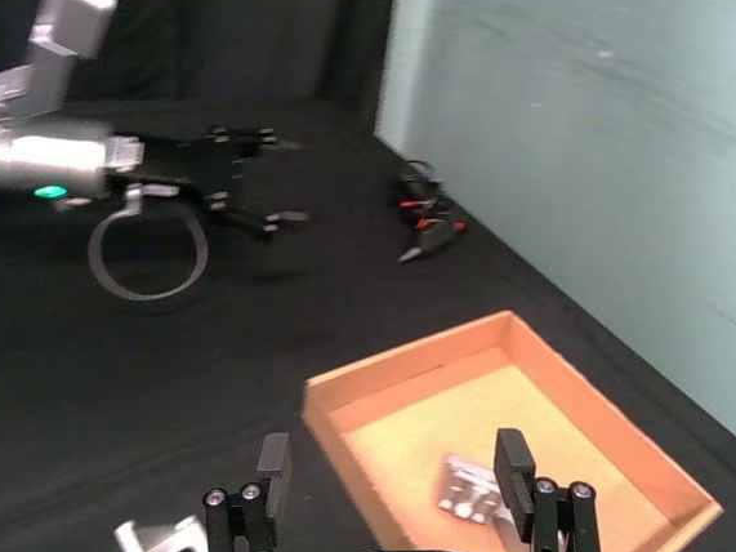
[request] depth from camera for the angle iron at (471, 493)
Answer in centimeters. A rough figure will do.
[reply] 32 centimetres.
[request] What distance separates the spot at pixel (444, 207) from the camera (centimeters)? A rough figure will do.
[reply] 57 centimetres.
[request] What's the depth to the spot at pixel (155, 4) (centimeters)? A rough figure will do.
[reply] 76 centimetres.
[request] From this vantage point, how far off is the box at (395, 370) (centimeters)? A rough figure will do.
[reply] 39 centimetres.
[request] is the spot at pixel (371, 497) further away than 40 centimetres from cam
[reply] Nope.
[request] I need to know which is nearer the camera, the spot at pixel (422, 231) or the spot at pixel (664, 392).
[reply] The spot at pixel (664, 392).
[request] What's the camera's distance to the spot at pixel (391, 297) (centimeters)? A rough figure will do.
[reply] 50 centimetres.
